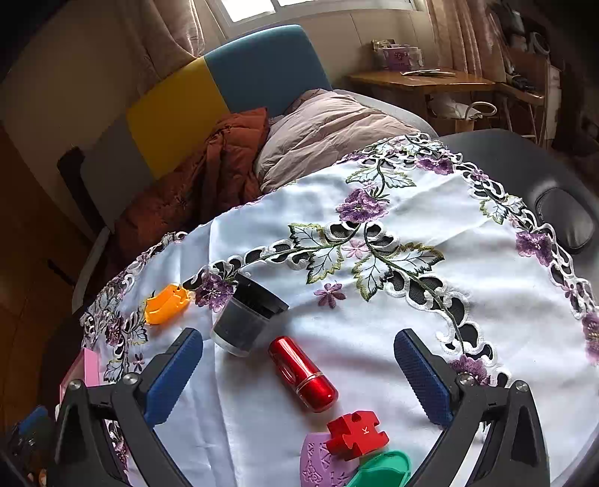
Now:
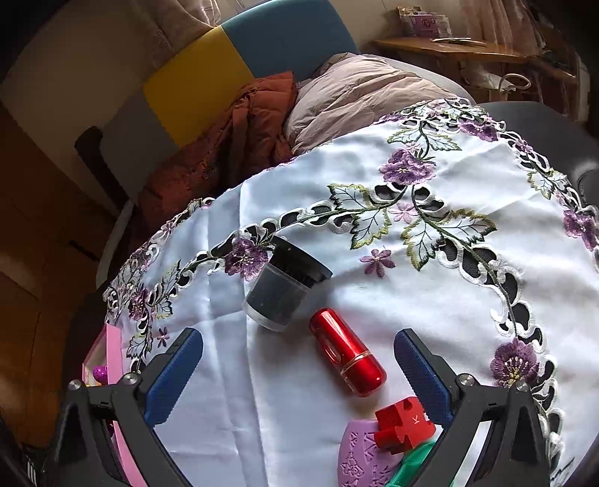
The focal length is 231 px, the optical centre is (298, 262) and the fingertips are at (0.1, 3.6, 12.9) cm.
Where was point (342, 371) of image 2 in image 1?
[297, 390]
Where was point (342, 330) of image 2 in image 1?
[297, 355]
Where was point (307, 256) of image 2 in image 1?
[266, 291]
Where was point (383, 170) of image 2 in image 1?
[340, 209]
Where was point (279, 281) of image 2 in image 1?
[241, 313]
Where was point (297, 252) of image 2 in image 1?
[256, 287]
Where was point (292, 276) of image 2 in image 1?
[253, 308]
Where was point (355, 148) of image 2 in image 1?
[316, 188]
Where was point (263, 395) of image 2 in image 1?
[231, 414]
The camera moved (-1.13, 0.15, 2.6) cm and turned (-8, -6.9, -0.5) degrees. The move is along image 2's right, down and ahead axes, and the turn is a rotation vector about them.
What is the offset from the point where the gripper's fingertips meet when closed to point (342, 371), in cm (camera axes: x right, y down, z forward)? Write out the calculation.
Match in image 1: (297, 390)
Lens distortion: too large to triangulate
Estimated depth ~ 13.7 cm
Right of the camera ~ 2.9 cm
Down from the camera ~ 7.1 cm
Offset = (right, down, depth) - fingertips = (2.9, 7.1, 13.7) - (0.1, 3.6, 12.9) = (2.8, 3.5, 0.8) cm
Between the fingers? no
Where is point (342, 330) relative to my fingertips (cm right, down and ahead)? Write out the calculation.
Match in image 1: (297, 355)
Lens distortion: too large to triangulate
Estimated depth ~ 15.3 cm
Right of the camera ~ 3.1 cm
Down from the camera ~ 4.8 cm
Offset = (right, down, depth) - fingertips = (3.1, 4.8, 15.3) - (0.1, 3.6, 12.9) = (3.0, 1.2, 2.4) cm
Between the fingers? no
